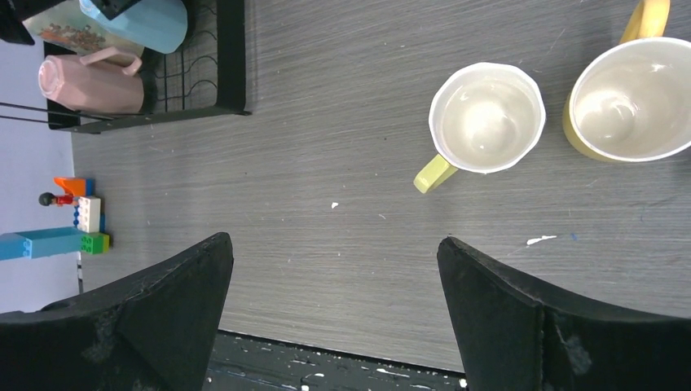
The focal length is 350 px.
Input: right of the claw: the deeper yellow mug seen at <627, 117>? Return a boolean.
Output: True
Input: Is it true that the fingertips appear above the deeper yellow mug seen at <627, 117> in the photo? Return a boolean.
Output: False.
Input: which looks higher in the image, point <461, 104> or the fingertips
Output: In the image, point <461, 104> appears higher than the fingertips.
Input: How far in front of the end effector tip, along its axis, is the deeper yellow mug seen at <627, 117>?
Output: 6.9 in or so.
